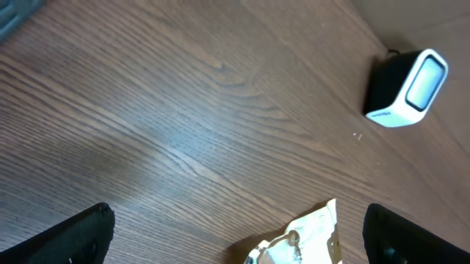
Query: I need the width of the scanner at (409, 87). Give it in m. No need to be exact. Just the number.
Result: 0.11
Query: Tell me the distance between the camera and the bag at (308, 238). Give it in m. No need to be exact. Just the number.
Result: 0.35
Query: The scanner at (409, 87) is how far from the camera in m? No need to be exact. Just the number.
Result: 0.38
